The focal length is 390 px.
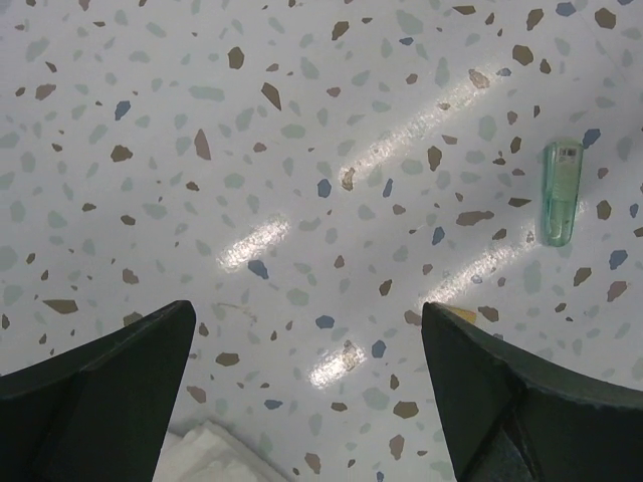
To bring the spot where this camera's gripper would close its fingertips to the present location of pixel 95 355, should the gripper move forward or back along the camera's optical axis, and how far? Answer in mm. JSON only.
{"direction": "back", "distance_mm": 59}

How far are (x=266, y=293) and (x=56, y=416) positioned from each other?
26.9cm

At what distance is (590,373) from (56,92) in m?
0.524

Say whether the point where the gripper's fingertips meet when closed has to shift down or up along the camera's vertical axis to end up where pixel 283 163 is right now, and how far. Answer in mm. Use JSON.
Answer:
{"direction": "up", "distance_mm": 94}

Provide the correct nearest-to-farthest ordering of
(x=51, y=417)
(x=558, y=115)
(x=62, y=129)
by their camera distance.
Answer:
(x=51, y=417), (x=558, y=115), (x=62, y=129)

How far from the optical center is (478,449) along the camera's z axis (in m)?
0.094

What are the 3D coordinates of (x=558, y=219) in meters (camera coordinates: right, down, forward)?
(0.187, -0.020, 0.316)

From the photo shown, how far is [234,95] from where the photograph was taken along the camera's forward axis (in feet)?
1.102

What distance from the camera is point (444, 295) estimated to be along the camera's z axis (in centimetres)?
33.3

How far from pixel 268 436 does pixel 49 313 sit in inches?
8.95

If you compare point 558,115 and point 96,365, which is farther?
point 558,115

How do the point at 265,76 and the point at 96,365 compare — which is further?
the point at 265,76

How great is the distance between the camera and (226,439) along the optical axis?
0.331 meters

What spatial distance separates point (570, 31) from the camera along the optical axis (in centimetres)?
31.9

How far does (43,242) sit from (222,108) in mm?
202

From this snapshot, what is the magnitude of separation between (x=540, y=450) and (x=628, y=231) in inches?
13.19

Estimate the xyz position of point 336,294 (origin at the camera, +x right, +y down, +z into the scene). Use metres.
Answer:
(0.007, 0.043, 0.338)

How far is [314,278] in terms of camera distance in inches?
13.31

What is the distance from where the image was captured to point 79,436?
7.8 centimetres

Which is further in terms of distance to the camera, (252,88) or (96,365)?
(252,88)

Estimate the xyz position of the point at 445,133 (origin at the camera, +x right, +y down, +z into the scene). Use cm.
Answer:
(9.9, -9.3, 32.8)

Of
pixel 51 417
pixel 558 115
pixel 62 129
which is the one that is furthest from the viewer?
pixel 62 129

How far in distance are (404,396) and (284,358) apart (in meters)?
0.109

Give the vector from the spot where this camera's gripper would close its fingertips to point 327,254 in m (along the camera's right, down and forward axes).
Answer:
(0.007, -0.016, 0.189)

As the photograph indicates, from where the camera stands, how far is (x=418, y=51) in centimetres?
32.6

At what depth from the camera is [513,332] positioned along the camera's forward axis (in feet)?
1.084

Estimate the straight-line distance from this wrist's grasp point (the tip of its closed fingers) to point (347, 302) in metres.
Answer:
0.192
